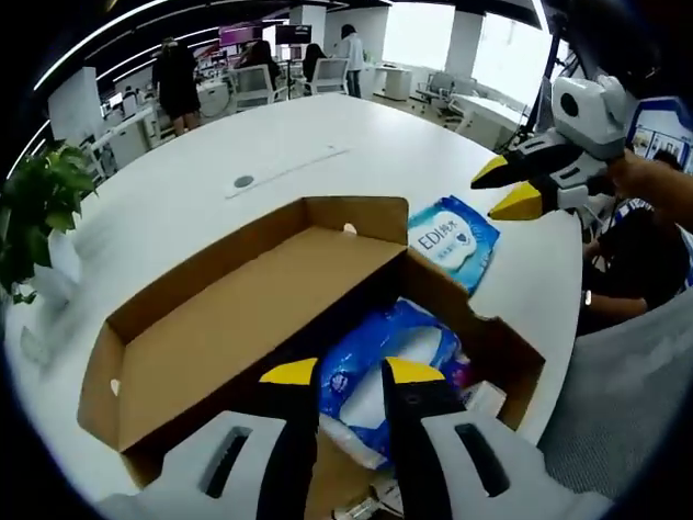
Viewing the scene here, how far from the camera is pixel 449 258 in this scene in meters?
0.250

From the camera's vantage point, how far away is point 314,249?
22.9cm

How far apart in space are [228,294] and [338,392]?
0.439ft

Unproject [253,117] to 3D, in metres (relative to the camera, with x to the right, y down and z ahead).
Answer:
(-0.331, -0.499, 0.661)

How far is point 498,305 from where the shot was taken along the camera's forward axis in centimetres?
24.8

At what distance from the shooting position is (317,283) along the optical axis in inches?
6.76

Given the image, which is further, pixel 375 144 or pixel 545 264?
pixel 375 144

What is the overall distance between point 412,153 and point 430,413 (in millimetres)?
543

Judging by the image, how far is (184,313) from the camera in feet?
0.623

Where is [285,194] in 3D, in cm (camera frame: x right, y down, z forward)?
(-10.1, -10.7, 36.4)

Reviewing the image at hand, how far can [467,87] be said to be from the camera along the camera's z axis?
2778 millimetres

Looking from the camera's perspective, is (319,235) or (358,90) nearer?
(319,235)

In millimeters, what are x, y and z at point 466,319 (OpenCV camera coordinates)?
(94, 47, 161)

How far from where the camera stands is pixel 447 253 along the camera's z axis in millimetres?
252

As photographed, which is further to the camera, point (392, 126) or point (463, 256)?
point (392, 126)

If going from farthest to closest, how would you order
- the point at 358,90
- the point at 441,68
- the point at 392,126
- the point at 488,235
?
the point at 441,68, the point at 358,90, the point at 392,126, the point at 488,235

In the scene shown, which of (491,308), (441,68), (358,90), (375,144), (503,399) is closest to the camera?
(503,399)

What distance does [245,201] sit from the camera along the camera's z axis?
13.86 inches

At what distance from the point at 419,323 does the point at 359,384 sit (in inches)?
2.67

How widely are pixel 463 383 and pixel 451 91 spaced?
456.6 centimetres

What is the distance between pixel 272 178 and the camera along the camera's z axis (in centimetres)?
39.6

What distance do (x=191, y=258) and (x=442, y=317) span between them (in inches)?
9.95

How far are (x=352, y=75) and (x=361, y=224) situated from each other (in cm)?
354.9
